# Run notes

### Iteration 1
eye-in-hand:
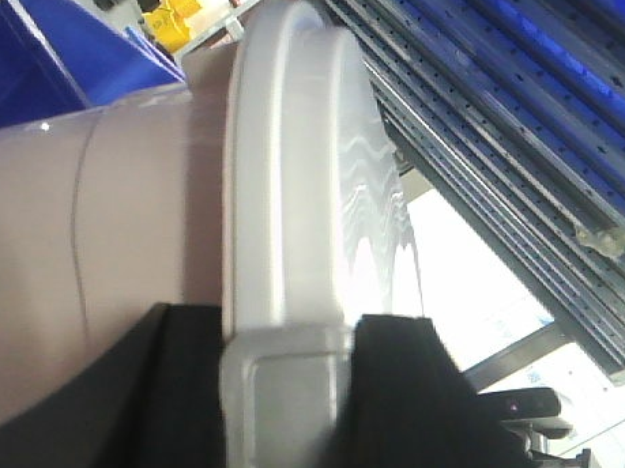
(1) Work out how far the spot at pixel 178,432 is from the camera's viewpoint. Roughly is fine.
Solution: Approximately 8cm.
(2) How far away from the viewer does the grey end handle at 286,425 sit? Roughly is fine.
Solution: Approximately 9cm.
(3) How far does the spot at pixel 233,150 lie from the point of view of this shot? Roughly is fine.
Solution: Approximately 11cm.
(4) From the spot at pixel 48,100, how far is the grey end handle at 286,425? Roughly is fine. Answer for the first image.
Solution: Approximately 59cm.

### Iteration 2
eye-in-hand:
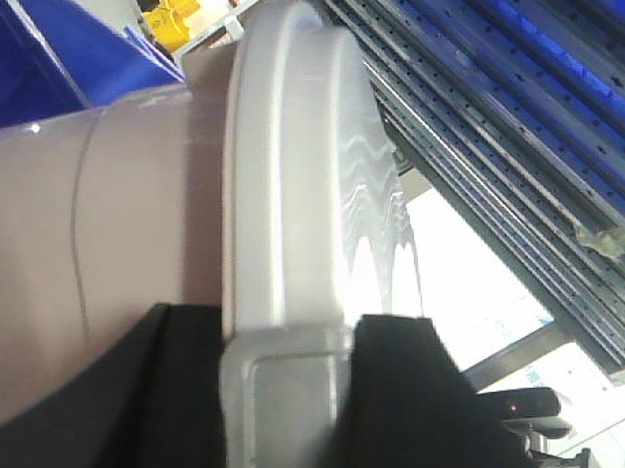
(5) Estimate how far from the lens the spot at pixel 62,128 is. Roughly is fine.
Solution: Approximately 15cm.
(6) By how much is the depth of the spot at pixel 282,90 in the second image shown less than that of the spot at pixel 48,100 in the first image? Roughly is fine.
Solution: 50cm.

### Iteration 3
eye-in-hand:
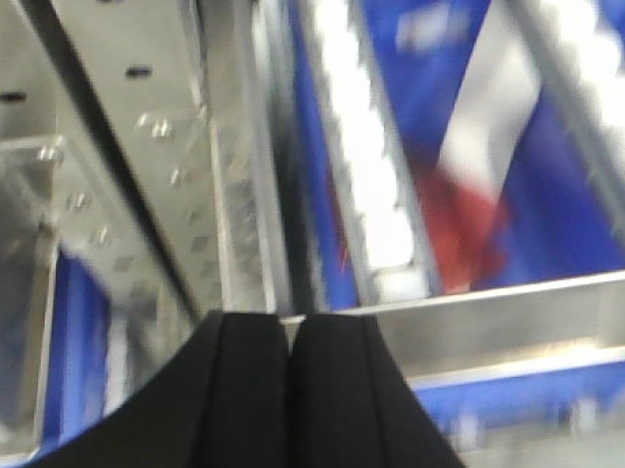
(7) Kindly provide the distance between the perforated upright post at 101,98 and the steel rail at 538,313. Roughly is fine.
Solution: Approximately 23cm.
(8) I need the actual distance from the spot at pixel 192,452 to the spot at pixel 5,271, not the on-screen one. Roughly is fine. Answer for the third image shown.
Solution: Approximately 31cm.
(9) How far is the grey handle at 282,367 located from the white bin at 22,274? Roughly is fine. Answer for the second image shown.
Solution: Approximately 7cm.
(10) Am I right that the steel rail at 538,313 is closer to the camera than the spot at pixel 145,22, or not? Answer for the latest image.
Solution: No.
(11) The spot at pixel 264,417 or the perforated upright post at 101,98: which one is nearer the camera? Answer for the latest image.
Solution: The spot at pixel 264,417.
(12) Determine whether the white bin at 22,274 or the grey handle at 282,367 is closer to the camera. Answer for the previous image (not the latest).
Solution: The grey handle.
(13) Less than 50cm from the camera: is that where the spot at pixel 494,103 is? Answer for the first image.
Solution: No.
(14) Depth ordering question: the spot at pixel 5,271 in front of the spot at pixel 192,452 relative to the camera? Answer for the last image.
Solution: No.
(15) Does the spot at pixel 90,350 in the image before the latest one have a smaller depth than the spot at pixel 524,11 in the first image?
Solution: Yes.
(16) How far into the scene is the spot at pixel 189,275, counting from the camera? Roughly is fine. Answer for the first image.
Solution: Approximately 12cm.
